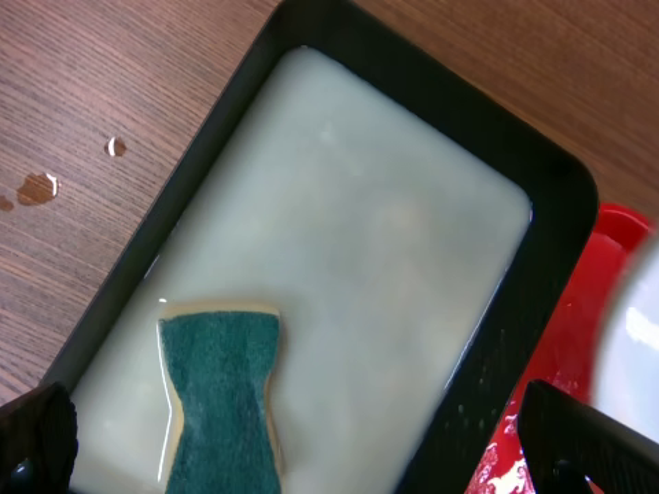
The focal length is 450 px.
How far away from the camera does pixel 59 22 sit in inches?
8.38

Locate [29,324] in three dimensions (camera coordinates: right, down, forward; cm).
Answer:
(-14.4, 3.7, 20.3)

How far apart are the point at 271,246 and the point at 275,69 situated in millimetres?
94

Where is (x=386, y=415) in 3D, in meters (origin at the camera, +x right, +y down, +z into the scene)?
(0.030, 0.090, 0.241)

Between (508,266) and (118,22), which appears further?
(508,266)

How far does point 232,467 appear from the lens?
0.194m

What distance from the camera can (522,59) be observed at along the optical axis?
0.276 m

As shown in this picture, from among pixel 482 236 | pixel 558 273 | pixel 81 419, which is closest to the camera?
pixel 81 419

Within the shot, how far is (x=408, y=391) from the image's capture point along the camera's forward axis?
9.62 inches

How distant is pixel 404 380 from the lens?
0.801ft

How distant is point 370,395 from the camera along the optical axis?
239mm

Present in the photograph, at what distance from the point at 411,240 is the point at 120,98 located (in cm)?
17.0

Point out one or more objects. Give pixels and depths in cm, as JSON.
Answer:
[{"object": "green sponge", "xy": [221, 398], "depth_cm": 19.4}]

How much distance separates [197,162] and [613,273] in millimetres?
250

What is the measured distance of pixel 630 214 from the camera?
266mm

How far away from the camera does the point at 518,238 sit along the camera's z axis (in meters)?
0.264

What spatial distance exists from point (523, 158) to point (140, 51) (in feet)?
0.684

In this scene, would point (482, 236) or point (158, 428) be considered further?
point (482, 236)
